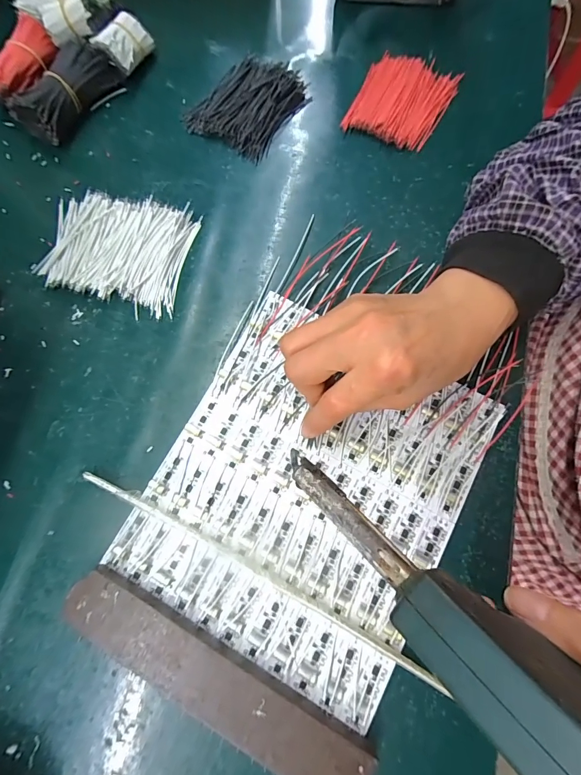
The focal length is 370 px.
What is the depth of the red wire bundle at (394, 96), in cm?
34.5
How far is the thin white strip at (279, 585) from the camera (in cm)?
24.4
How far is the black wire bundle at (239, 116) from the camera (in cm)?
34.6
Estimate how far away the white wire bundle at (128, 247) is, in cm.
31.2
